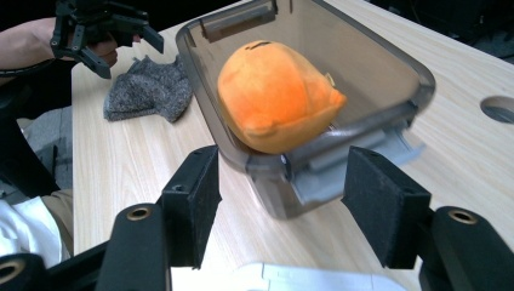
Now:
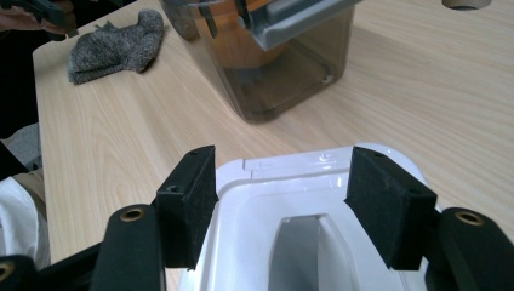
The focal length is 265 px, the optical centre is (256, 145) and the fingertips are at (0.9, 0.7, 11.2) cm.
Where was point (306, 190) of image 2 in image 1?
out of view
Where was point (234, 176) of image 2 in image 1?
[252, 283]
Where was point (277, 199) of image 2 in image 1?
out of view
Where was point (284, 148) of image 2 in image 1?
[302, 255]
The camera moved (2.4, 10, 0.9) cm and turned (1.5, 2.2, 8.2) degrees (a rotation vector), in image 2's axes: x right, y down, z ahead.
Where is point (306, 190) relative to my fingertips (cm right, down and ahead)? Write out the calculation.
In image 1: out of view, so can't triangulate
Depth by eye ≈ 19.8 cm
Right of the camera = (x − centre x) × depth ÷ focal length = (306 − 256) × 19.8 ÷ 265 = 3.7 cm
Down from the camera = (y − centre y) × depth ÷ focal length = (190 − 145) × 19.8 ÷ 265 = 3.4 cm
Offset = (right, down, depth) − fingertips = (3.7, 3.4, 19.8) − (0.9, 0.7, 11.2) = (2.8, 2.7, 8.6) cm
Would closing now pinch that exact spot? no
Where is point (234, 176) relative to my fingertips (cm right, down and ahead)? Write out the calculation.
In image 1: (252, 283)
Lens distortion: small
Without the rotation = (252, 283) rotated by (-1.5, -2.2, -8.2) degrees = (262, 292)
Shift in y = 292 − 176 = 116 px
Pixels from centre = 292 − 145 = 147 px
Depth = (focal length × move down − pixels from centre × move ahead) ÷ shift = (265 × 10 − 147 × 0.9) ÷ 116 = (2650 − 132.3) ÷ 116 = 2517.7 ÷ 116 = 21.7 cm
Right of the camera = (x − centre x) × depth ÷ focal length = (234 − 256) × 21.7 ÷ 265 = -1.8 cm
Down from the camera = (y − centre y) × depth ÷ focal length = (176 − 145) × 21.7 ÷ 265 = 2.5 cm
Offset = (right, down, depth) − fingertips = (-1.8, 2.5, 21.7) − (0.9, 0.7, 11.2) = (-2.7, 1.8, 10.5) cm
Would closing now pinch that exact spot? no
